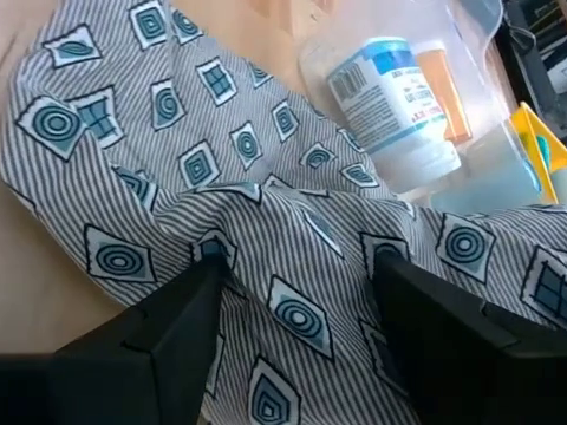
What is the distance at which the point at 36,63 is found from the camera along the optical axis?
4.63 inches

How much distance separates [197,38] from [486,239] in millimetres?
138

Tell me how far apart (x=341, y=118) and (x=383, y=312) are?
0.150 meters

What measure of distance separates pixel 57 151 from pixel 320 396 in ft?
0.333

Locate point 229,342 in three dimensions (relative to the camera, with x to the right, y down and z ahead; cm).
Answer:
(-1.5, 3.7, 11.0)

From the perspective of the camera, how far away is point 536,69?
9.486ft

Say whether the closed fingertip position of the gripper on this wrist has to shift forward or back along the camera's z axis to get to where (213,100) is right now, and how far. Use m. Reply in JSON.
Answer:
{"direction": "forward", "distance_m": 0.052}

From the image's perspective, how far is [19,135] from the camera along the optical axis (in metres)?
0.107

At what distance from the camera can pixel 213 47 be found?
17.0 centimetres

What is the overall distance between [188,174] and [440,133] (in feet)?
0.487

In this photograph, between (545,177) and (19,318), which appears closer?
(19,318)

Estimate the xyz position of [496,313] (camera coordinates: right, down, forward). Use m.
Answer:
(0.039, 0.018, 0.070)

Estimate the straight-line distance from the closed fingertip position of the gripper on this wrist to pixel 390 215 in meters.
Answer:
0.029

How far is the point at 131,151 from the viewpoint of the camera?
0.130 metres

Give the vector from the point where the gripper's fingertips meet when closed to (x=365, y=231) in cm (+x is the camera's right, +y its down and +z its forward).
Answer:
(1.6, -1.3, 0.1)

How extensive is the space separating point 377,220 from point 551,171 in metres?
0.303

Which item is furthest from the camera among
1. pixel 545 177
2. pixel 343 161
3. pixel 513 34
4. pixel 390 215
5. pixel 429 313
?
pixel 513 34

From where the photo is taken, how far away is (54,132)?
111mm

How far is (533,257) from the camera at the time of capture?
0.380ft

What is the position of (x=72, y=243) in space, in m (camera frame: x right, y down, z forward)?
(-0.059, 0.009, 0.106)

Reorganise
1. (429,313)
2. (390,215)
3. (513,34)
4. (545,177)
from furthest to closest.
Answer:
(513,34) → (545,177) → (390,215) → (429,313)

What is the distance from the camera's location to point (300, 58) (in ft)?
0.760

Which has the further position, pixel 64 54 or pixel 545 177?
pixel 545 177

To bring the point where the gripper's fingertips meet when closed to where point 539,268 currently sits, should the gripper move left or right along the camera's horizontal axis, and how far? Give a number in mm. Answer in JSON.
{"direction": "right", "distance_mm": 68}

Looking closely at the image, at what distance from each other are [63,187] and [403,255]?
0.322 feet

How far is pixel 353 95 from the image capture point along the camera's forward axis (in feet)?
0.705

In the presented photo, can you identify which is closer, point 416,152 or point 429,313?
point 429,313
